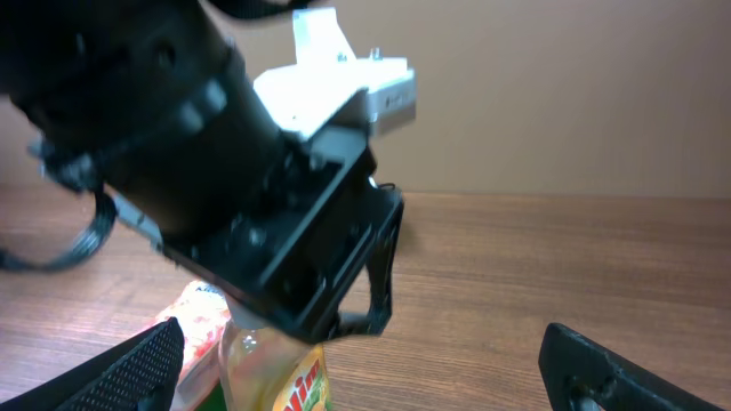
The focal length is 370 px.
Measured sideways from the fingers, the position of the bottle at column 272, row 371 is 0.043 meters left.
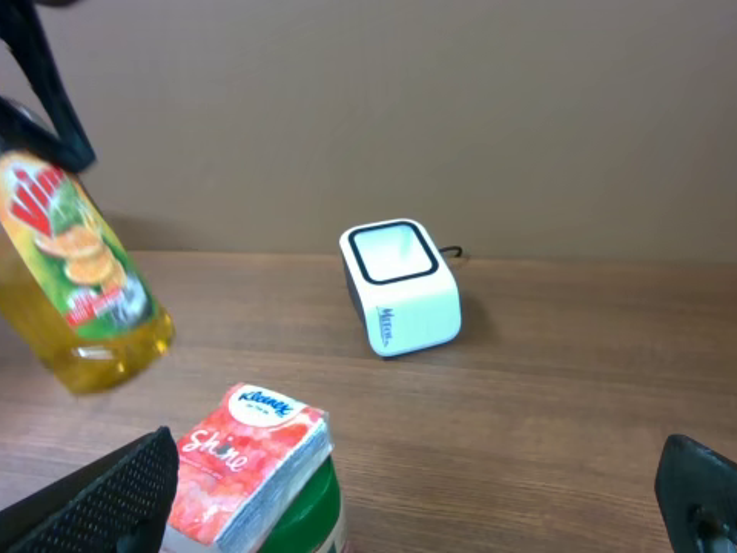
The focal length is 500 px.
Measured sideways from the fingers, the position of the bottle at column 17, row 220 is 0.172 meters left.
